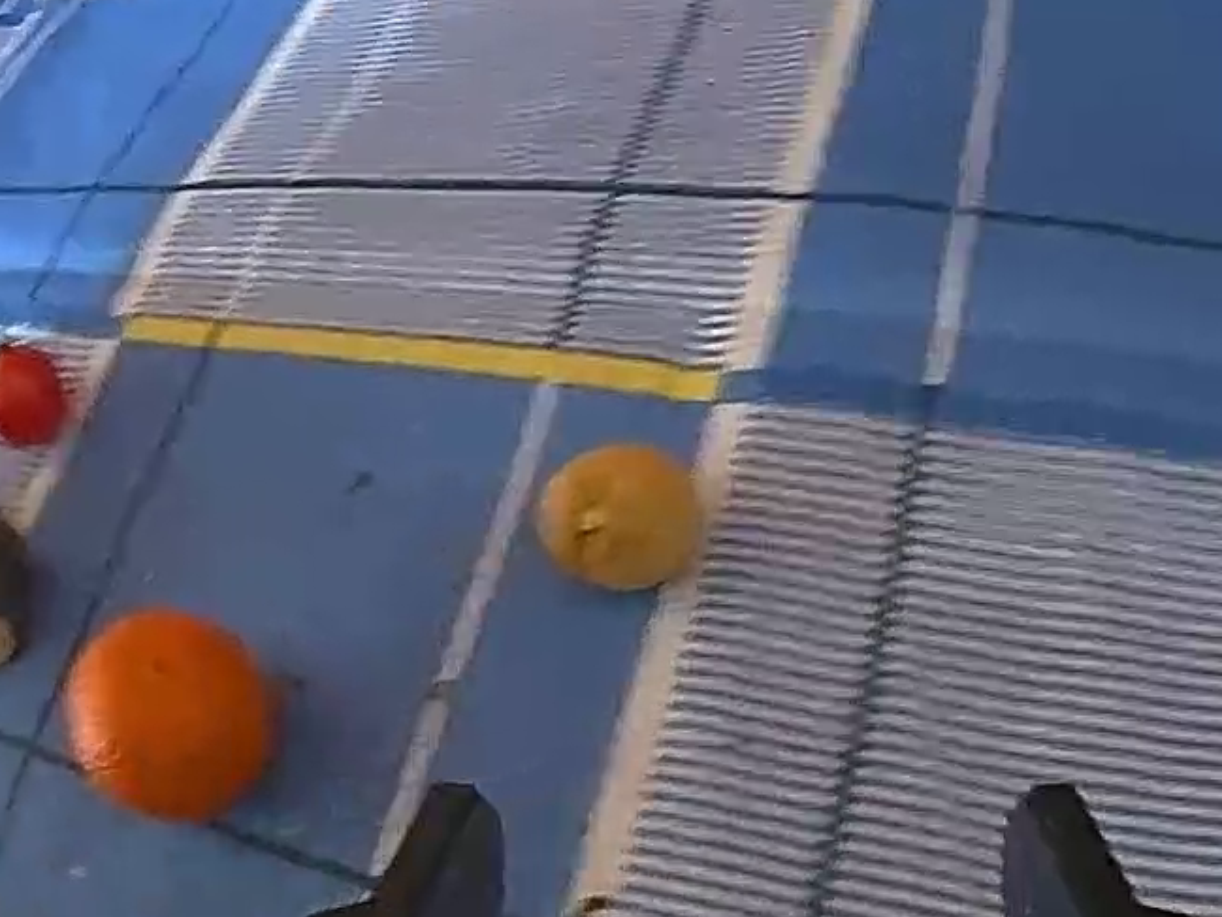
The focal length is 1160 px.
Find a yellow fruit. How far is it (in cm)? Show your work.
Location: (620, 516)
Endpoints: (531, 517), (705, 517)
Size in the image = 705 - 531 = 174 px
Actual size ≈ 3.0 cm
Distance from the camera = focal length × actual size / size in the image = 1160 × 3.0 / 174 = 20.0 cm
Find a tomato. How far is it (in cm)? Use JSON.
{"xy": [19, 388], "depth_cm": 24.5}
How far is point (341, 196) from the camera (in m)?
0.273
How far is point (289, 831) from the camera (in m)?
0.196
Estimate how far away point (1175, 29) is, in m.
0.251
